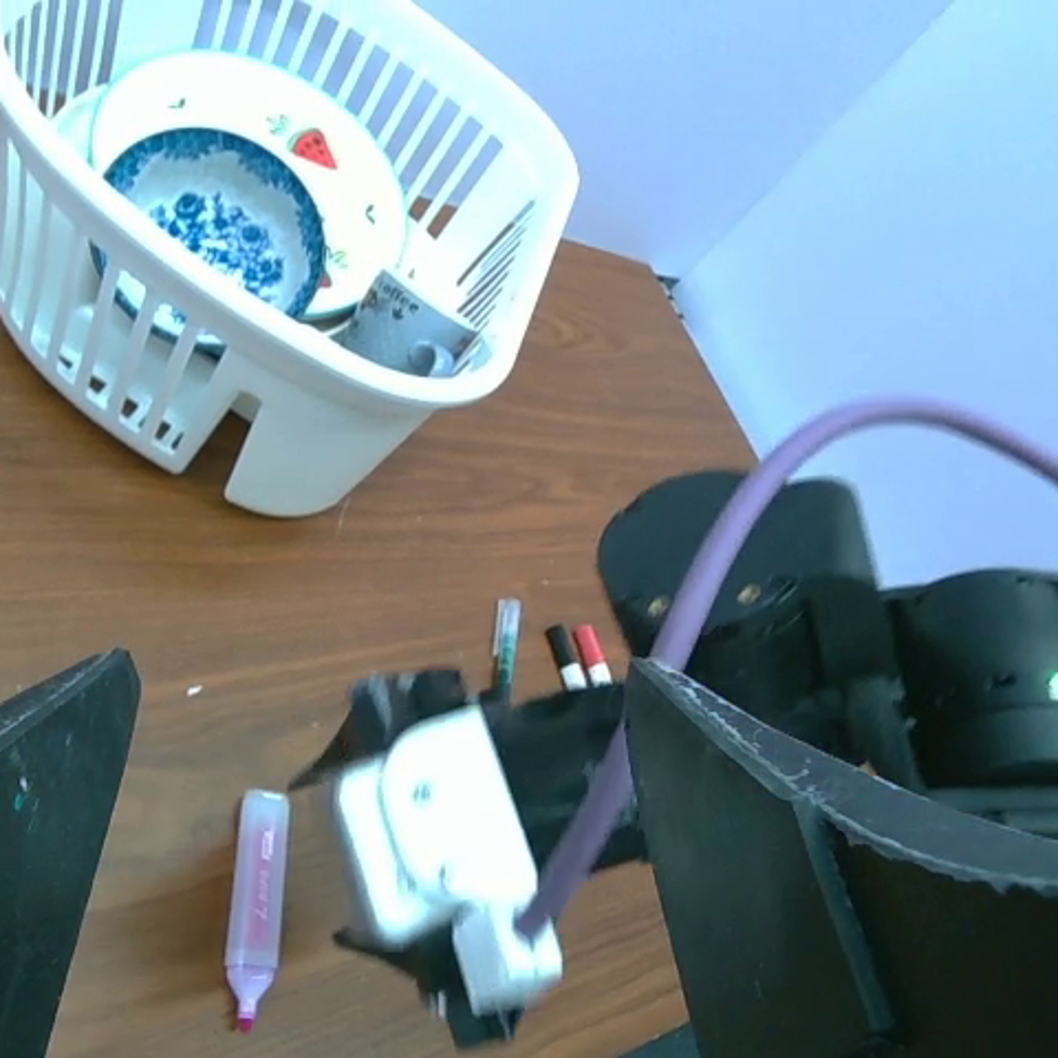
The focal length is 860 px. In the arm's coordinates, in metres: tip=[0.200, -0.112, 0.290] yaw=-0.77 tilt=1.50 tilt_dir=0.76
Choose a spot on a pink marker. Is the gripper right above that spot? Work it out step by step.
Pink marker: pixel (265, 816)
Going straight down, the gripper lands at: (59, 966)
Error right in the picture ≈ 0.075 m
Error up in the picture ≈ 0.069 m
Picture right, in the arm's axes = (cos(yaw), sin(yaw)) = (cos(-0.77), sin(-0.77)) = (0.718, -0.696)
Picture up, in the arm's axes = (-sin(yaw), cos(yaw)) = (0.696, 0.718)
Move = error right × picture right + error up × picture up = 0.075 × (0.718, -0.696) + 0.069 × (0.696, 0.718) = (0.102, -0.003) m
New position = tip + move = (0.200, -0.112) + (0.102, -0.003) = (0.302, -0.115) m
Distance to move = √(0.102² + (-0.003)²) = 0.102 m
Lined up (within 0.02 m)? 0.102 ≥ 0.02, so no
